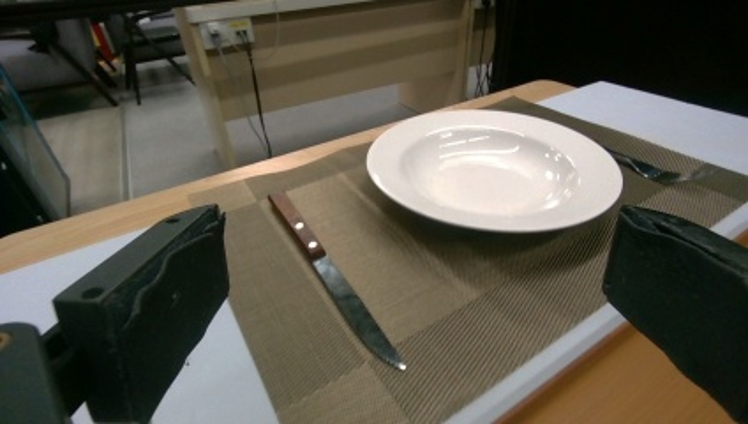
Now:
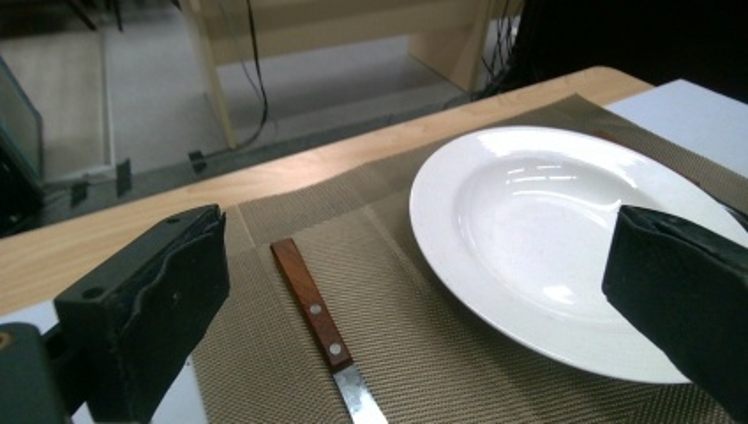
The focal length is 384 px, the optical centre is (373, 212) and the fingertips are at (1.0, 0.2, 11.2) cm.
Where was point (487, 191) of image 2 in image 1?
[430, 154]
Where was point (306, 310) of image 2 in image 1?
[293, 229]
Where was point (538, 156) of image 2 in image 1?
[468, 128]
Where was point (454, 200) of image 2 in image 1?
[401, 156]
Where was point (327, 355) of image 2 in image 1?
[307, 251]
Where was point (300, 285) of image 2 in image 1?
[289, 215]
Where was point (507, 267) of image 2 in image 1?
[443, 195]
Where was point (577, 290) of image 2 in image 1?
[494, 205]
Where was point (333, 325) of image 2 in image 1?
[311, 232]
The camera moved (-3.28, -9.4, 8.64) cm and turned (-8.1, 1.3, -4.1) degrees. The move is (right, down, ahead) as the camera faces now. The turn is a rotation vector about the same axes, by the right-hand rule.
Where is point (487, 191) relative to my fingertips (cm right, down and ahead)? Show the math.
In image 1: (430, 154)
Lens distortion: small
Corrected for the turn = (430, 154) rotated by (8.1, -1.3, 4.1) degrees = (429, 101)
Shift in y = 101 − 191 = -90 px
Pixels from centre = 101 − 212 = -111 px
Depth = (focal length × move down − pixels from centre × move ahead) ÷ shift = (384 × (-9.4) − (-111) × 8.64) ÷ (-90) = (-3609.6 − (-959.04)) ÷ (-90) = -2650.56 ÷ (-90) = 29.5 cm
Right of the camera = (x − centre x) × depth ÷ focal length = (487 − 373) × 29.5 ÷ 384 = 8.8 cm
Down from the camera = (y − centre y) × depth ÷ focal length = (191 − 212) × 29.5 ÷ 384 = -1.6 cm
From the fingertips = (right, down, depth) − fingertips = (8.8, -1.6, 29.5) − (1.0, 0.2, 11.2) = (7.8, -1.8, 18.3) cm
Between the fingers? no
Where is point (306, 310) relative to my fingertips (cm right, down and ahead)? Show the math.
In image 1: (293, 229)
Lens distortion: small
Corrected for the turn = (293, 229) rotated by (8.1, -1.3, 4.1) degrees = (284, 168)
Shift in y = 168 − 310 = -142 px
Pixels from centre = 168 − 212 = -44 px
Depth = (focal length × move down − pixels from centre × move ahead) ÷ shift = (384 × (-9.4) − (-44) × 8.64) ÷ (-142) = (-3609.6 − (-380.16)) ÷ (-142) = -3229.44 ÷ (-142) = 22.7 cm
Right of the camera = (x − centre x) × depth ÷ focal length = (306 − 373) × 22.7 ÷ 384 = -4.0 cm
Down from the camera = (y − centre y) × depth ÷ focal length = (310 − 212) × 22.7 ÷ 384 = 5.8 cm
From the fingertips = (right, down, depth) − fingertips = (-4.0, 5.8, 22.7) − (1.0, 0.2, 11.2) = (-5.0, 5.6, 11.5) cm
Between the fingers? no
